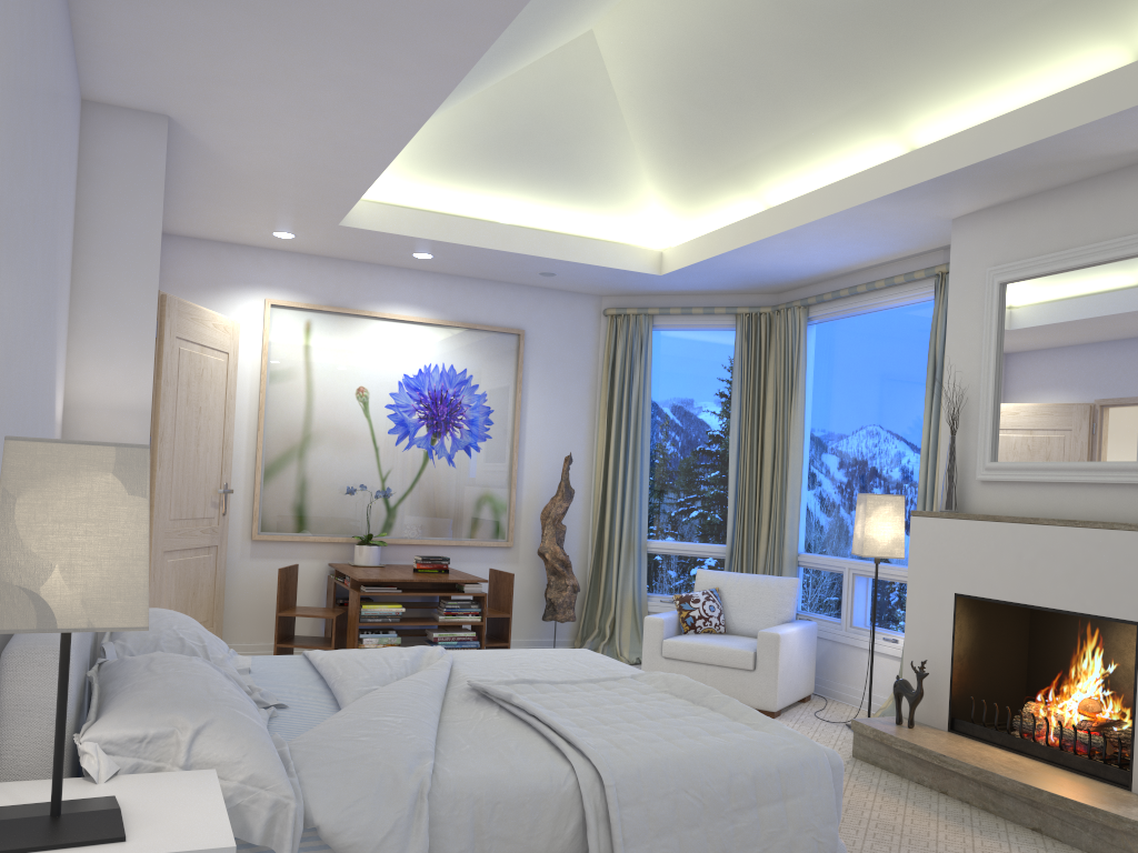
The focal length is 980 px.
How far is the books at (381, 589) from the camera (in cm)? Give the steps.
Endpoints: (361, 589), (401, 590)
Real size ≈ 22.4 cm
Apparent size = √((401 − 361)² + (590 − 589)²) = 40 px
Distance from the camera = focal length × real size ÷ apparent size = 980 × 22.4 ÷ 40 = 548.8 cm
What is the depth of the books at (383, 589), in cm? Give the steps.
Endpoints: (360, 588), (401, 590)
Real size ≈ 22.4 cm
Apparent size = √((401 − 360)² + (590 − 588)²) = 41 px
Distance from the camera = focal length × real size ÷ apparent size = 980 × 22.4 ÷ 41 = 535.4 cm
